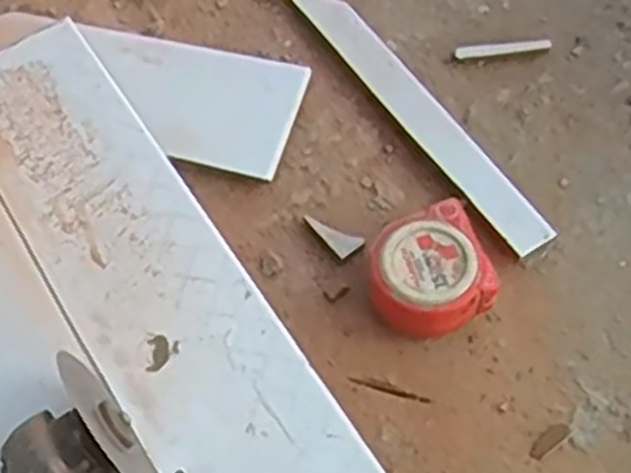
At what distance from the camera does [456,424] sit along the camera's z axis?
1.701 feet

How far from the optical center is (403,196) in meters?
0.594

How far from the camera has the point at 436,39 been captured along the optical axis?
655 millimetres

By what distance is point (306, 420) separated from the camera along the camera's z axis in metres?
0.500

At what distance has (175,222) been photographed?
565 millimetres

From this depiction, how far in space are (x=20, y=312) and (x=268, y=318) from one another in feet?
0.516

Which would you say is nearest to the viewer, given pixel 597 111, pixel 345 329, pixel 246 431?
pixel 246 431

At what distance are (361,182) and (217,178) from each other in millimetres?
103

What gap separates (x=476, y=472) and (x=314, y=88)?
0.989ft

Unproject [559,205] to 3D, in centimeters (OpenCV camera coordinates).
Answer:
(16.8, -2.1, 58.3)

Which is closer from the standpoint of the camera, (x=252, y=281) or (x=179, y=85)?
(x=252, y=281)

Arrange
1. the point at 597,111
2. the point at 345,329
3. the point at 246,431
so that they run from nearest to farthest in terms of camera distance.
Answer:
the point at 246,431 < the point at 345,329 < the point at 597,111

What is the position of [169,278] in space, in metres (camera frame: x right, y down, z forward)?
(-0.093, 0.027, 0.547)

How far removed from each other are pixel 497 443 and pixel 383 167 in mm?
207

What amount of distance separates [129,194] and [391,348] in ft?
0.665

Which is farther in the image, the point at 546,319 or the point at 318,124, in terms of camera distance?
the point at 318,124

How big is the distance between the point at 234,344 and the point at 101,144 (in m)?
0.181

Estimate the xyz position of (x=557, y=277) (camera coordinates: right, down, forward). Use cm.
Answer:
(15.9, 2.7, 55.8)

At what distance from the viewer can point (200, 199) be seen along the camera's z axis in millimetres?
608

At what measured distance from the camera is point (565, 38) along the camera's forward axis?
0.646 meters

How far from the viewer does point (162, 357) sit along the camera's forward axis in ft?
1.722

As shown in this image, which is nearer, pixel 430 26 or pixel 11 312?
pixel 11 312

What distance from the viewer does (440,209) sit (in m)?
0.547
